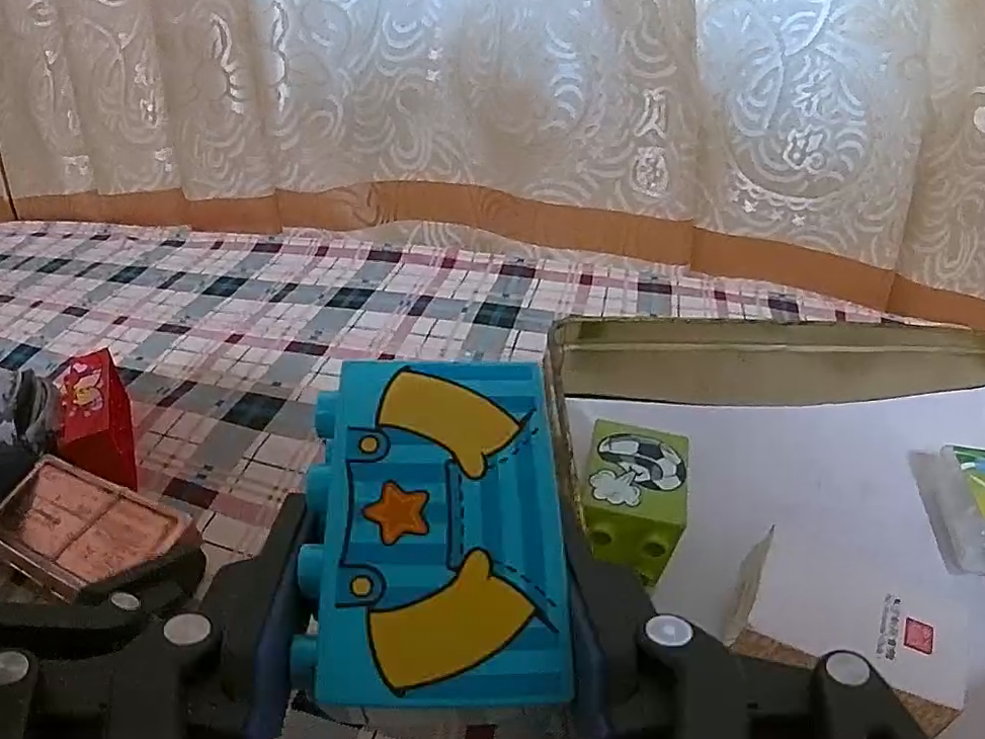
Would pushing the blue toy block located at (434, 578) toward the green block located at (631, 491) send it rightward in this image? Return JSON.
Answer: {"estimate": "yes"}
If a scanner bar swept this photo starting at its right side, which would it pass over later, the green block located at (631, 491) or the blue toy block located at (434, 578)? Return JSON.
Answer: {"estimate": "the blue toy block"}
